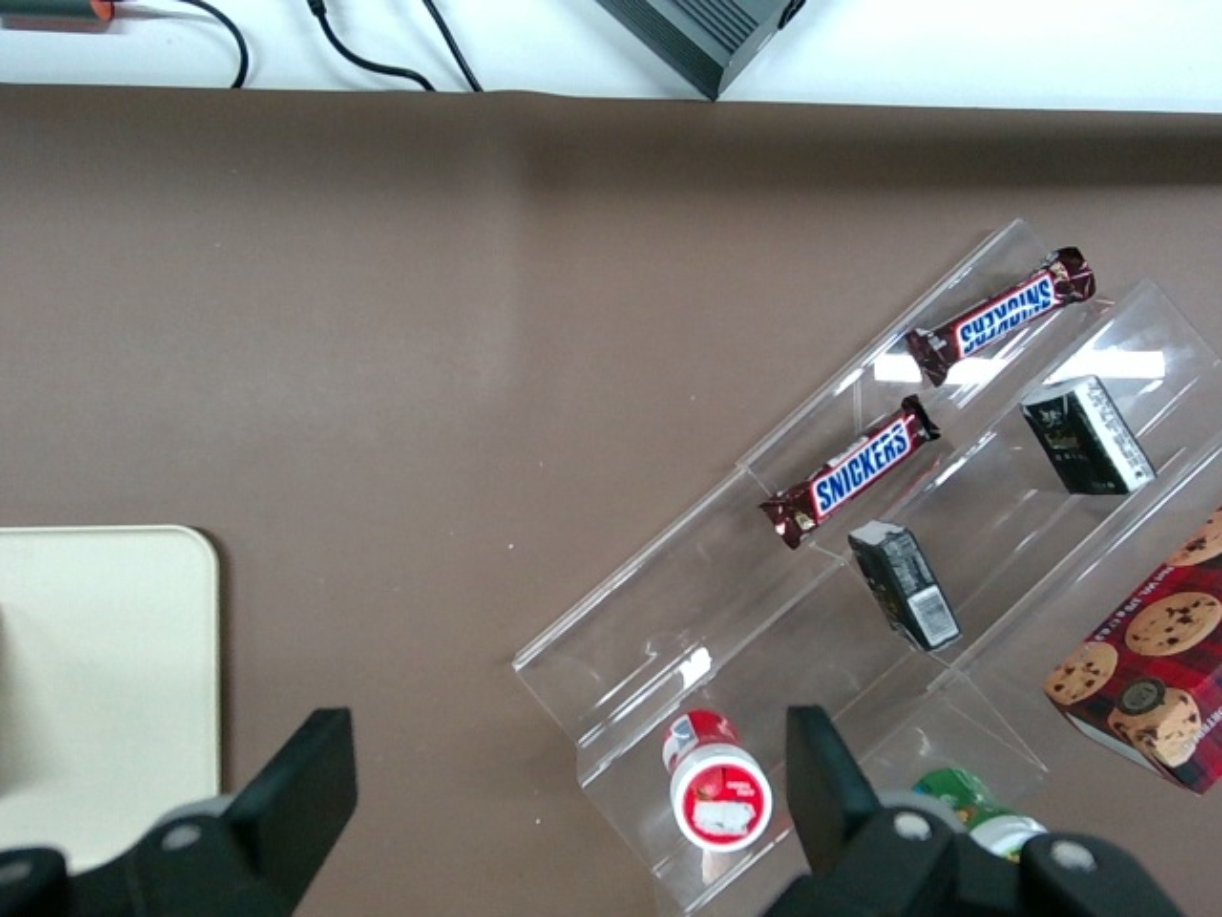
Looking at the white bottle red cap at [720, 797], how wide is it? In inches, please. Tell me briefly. It measures about 1.9 inches.
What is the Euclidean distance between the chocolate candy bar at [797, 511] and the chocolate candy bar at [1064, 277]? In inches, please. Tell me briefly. I'd say 10.6 inches.
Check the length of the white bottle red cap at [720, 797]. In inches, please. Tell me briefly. It's 3.1 inches long.
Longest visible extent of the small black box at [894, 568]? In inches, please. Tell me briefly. Somewhere around 3.2 inches.
